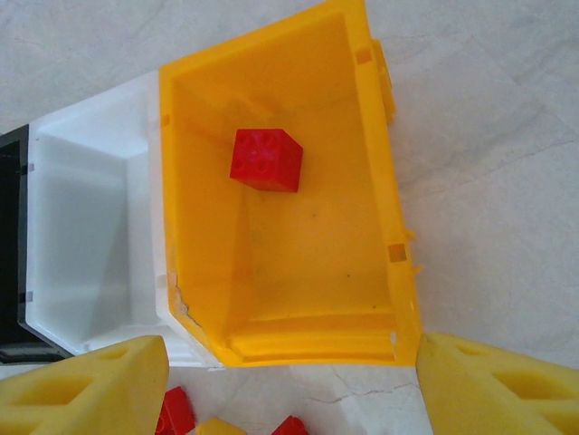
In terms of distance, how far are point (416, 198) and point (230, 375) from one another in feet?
0.586

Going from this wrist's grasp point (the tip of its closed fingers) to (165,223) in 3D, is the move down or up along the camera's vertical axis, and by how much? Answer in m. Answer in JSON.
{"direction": "up", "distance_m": 0.033}

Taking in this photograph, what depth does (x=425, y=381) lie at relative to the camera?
0.290ft

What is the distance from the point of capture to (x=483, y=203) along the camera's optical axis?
0.202 meters

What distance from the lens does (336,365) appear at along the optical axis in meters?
0.226

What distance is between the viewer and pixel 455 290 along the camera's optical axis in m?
0.203

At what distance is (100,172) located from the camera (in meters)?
0.293

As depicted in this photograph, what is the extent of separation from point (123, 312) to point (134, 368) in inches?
9.62

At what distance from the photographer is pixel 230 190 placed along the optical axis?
0.810 ft

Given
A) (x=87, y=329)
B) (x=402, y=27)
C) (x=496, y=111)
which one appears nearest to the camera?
(x=496, y=111)

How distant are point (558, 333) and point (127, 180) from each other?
1.062 ft

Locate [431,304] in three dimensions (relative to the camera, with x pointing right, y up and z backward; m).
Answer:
(0.086, -0.050, -0.207)

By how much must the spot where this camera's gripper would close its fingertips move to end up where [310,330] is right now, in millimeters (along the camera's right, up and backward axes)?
(12, -26, -101)

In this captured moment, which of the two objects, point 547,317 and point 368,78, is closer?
point 368,78

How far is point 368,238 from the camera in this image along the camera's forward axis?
0.223 m

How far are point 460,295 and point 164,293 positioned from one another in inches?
6.50

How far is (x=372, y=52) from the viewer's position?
0.160 metres

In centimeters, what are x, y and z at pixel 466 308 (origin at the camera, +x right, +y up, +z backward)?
(10.3, -5.1, -20.0)

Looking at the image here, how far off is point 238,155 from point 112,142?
0.122m

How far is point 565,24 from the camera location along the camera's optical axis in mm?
195

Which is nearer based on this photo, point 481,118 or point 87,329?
point 481,118

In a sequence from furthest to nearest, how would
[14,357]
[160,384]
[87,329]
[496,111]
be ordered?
[14,357] → [87,329] → [496,111] → [160,384]

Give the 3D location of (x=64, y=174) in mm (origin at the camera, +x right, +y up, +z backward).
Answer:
(-166, 33, -265)

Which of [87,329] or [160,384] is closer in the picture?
[160,384]

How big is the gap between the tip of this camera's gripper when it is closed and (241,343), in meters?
0.121

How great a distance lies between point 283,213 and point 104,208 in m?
0.156

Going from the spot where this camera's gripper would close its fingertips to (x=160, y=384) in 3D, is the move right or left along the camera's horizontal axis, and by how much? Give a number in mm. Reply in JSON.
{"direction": "left", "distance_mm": 33}
